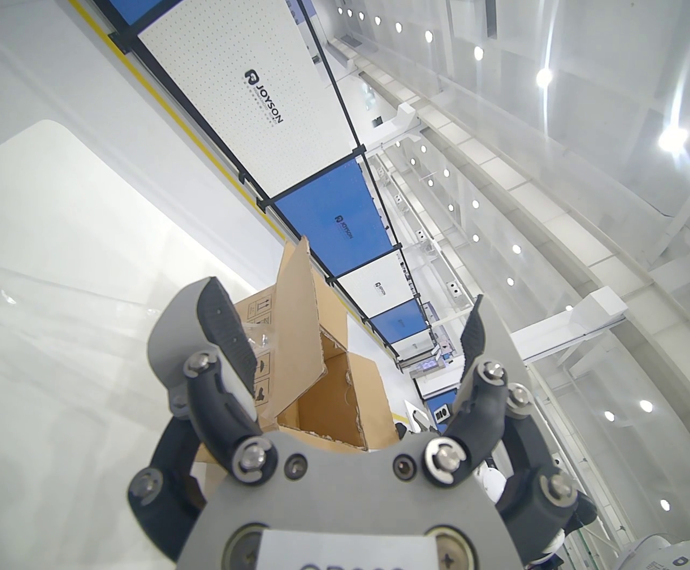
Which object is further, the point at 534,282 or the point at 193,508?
the point at 534,282

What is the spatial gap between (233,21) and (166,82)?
61.9cm

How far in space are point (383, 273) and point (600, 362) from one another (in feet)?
16.670

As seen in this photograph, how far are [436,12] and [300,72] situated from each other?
5.359 m

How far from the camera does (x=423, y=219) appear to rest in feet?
24.095

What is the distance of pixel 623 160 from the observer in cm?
321.8

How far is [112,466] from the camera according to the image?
0.265m

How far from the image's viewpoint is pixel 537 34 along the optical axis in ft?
10.982

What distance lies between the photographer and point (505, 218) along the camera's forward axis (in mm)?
5636

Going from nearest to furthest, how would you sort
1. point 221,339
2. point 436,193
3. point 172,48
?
1. point 221,339
2. point 172,48
3. point 436,193

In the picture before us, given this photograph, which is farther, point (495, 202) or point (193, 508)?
point (495, 202)

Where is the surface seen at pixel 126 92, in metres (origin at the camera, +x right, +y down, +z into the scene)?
(-1.289, -1.126, 1.420)

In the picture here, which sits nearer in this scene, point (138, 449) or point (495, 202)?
point (138, 449)

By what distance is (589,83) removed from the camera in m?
3.088

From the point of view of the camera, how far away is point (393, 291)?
163.58 inches

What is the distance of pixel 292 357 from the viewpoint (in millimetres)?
321

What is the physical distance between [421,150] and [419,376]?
6225 mm

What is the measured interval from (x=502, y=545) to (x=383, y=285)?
399.4 cm

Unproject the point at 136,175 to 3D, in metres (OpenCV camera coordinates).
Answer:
(-1.070, -0.561, 1.286)

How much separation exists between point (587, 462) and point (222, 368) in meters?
8.195

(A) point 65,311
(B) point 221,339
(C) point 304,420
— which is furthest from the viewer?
(C) point 304,420

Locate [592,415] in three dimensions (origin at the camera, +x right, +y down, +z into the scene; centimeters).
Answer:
(557.8, 296.1, 529.9)

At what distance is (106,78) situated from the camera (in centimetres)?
130.8
